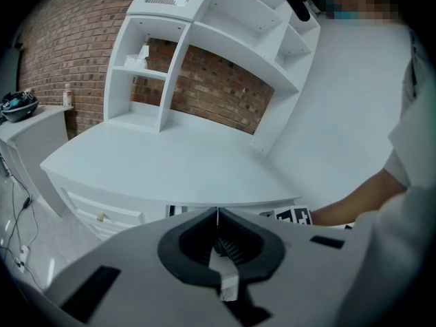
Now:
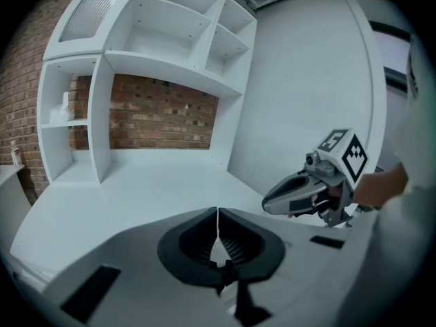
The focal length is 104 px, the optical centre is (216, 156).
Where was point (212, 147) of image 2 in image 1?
[256, 133]
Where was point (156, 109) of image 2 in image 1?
[217, 85]
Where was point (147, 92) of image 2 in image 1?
[213, 68]
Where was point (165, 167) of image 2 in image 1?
[214, 137]
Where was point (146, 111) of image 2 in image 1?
[208, 85]
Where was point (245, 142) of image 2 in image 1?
[287, 138]
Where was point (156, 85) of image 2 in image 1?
[222, 64]
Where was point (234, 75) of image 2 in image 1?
[294, 72]
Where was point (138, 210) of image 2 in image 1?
[195, 159]
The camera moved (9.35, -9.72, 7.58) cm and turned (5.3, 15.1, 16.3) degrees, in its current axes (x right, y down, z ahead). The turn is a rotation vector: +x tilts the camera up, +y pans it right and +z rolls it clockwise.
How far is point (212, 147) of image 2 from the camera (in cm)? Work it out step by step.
Match in image 1: (256, 133)
Lens distortion: small
Without the rotation = (256, 133) rotated by (-5.3, -15.1, -16.3) degrees = (221, 138)
Parallax in x = 221 - 212 = 9 px, too small to triangulate
Depth: about 84.7 cm
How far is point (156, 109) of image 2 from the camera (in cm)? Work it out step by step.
Match in image 1: (217, 85)
Lens distortion: too large to triangulate
Depth: about 60.2 cm
